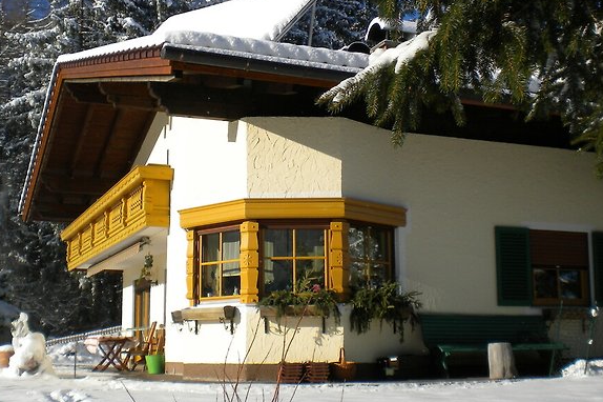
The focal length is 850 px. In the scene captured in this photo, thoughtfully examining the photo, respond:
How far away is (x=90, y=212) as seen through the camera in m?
16.8

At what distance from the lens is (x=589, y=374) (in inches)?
438

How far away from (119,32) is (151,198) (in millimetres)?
17544

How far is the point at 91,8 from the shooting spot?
97.7 feet

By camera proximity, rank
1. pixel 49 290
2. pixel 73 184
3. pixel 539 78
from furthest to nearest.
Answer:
pixel 49 290
pixel 73 184
pixel 539 78

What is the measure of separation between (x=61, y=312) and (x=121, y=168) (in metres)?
14.4

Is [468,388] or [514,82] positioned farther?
[468,388]

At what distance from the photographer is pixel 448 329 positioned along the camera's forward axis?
11.8m

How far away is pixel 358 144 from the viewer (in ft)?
37.6

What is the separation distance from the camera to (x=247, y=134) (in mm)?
11292

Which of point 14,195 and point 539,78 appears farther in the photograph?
point 14,195

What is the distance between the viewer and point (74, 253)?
19376 mm

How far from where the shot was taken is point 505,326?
40.5 ft

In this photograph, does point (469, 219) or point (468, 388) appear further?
point (469, 219)

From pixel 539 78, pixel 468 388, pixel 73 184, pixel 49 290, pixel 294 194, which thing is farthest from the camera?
pixel 49 290

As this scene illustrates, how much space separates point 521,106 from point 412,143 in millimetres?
5002

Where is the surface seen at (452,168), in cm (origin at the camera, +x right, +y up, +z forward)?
(220, 47, 1238)

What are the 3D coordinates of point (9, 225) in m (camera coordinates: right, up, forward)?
(-11.09, -0.94, 32.14)

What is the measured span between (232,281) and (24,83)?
24407mm

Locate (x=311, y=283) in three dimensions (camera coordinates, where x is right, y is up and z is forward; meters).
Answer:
(0.13, -1.08, 11.09)

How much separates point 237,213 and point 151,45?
2490 millimetres

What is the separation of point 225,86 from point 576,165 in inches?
235

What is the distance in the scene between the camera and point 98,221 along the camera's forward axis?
54.8 feet
